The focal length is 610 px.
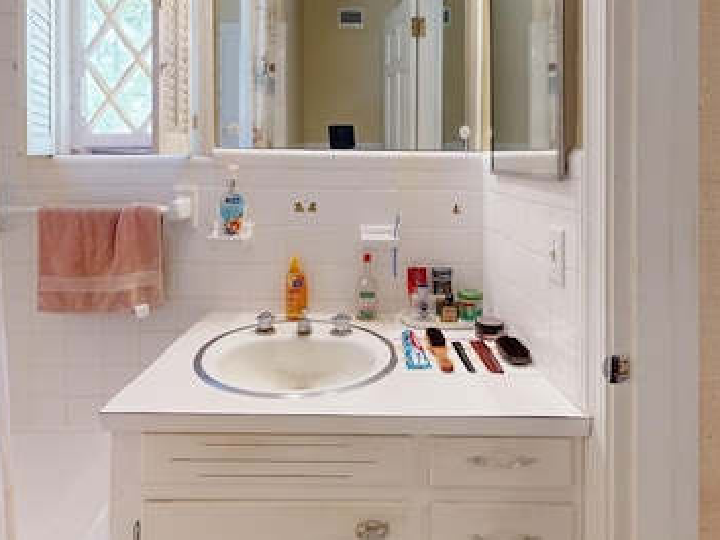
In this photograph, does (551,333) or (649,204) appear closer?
(649,204)

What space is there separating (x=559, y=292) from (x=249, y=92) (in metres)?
1.06

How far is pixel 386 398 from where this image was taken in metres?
1.06

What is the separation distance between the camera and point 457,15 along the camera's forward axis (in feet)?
5.64

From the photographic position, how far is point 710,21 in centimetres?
117

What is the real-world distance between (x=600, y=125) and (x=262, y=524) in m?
0.81

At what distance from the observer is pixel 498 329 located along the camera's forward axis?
1.43m

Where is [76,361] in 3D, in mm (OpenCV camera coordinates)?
(-783, 254, 1663)

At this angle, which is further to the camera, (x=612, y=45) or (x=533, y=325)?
(x=533, y=325)

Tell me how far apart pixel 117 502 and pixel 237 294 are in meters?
0.78

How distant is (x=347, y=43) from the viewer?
68.4 inches

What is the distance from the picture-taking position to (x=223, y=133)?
169cm

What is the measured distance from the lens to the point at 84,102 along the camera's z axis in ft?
5.44

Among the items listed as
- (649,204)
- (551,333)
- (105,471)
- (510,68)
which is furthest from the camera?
(105,471)

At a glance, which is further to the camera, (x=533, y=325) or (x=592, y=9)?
(x=533, y=325)

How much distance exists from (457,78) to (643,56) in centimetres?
92

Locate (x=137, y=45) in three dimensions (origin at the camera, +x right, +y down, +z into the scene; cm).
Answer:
(-60, -60, 164)

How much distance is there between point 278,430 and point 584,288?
1.77 feet

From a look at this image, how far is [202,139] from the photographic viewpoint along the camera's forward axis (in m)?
1.64

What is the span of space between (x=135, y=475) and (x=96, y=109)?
1.09m

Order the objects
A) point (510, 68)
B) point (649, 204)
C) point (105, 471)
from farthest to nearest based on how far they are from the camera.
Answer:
point (105, 471) > point (510, 68) > point (649, 204)

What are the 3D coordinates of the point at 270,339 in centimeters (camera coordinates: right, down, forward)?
(-22, 17, 146)

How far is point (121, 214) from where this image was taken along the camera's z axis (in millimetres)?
1576
